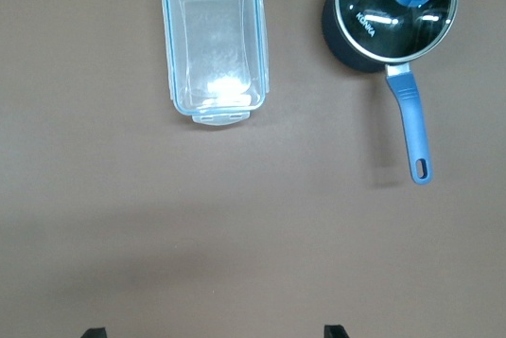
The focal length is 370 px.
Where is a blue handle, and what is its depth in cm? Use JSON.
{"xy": [403, 84], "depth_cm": 51.7}
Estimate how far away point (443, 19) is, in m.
0.511
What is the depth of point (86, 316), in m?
0.614
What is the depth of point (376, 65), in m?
0.537
